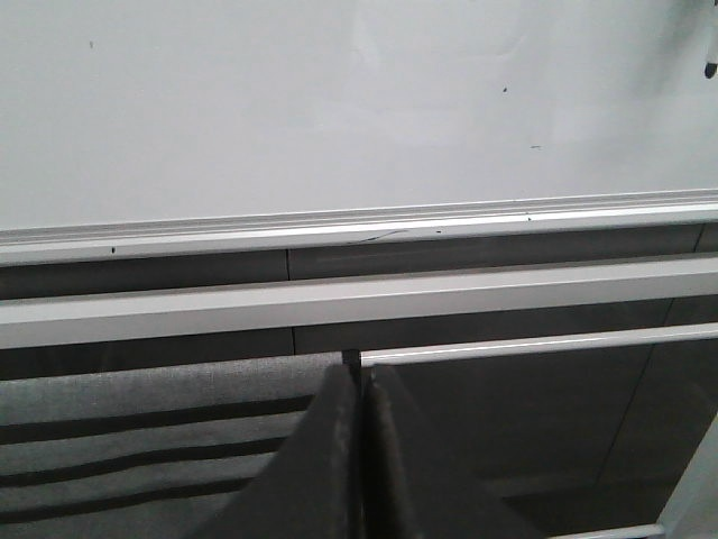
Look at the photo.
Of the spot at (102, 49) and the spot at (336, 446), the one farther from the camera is the spot at (102, 49).
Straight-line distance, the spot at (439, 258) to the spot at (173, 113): 0.161 m.
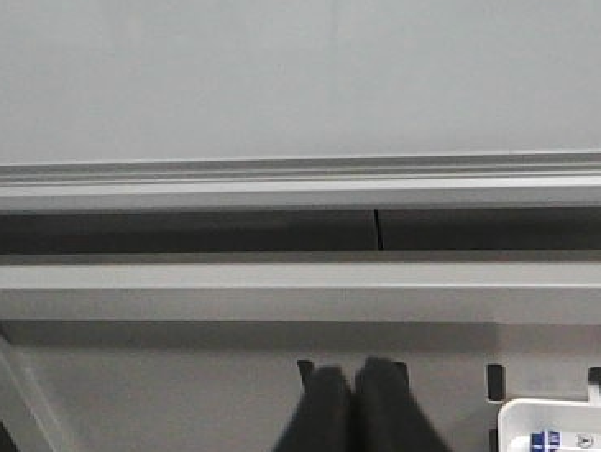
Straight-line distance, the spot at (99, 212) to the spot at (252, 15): 0.106 m.
